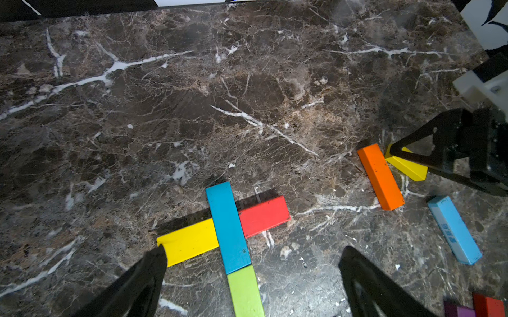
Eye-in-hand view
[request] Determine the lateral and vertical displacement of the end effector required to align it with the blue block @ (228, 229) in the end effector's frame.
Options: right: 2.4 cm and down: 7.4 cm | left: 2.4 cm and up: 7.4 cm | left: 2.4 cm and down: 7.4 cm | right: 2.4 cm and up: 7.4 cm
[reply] left: 2.4 cm and down: 7.4 cm
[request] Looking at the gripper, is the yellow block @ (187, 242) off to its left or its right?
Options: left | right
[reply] left
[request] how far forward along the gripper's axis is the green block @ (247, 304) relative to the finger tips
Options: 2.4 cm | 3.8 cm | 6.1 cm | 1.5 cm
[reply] 3.8 cm
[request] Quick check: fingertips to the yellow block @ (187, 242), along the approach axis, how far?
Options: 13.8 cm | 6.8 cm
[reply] 6.8 cm
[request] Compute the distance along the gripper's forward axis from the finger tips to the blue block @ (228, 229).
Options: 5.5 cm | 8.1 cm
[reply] 8.1 cm
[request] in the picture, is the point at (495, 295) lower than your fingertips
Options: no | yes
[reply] yes
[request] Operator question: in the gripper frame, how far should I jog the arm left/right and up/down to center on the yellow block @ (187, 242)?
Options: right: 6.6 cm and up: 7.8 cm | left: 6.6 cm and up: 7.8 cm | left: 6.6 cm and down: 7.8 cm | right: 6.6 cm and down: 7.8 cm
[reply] left: 6.6 cm and down: 7.8 cm
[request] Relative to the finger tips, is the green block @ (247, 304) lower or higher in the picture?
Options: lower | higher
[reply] lower
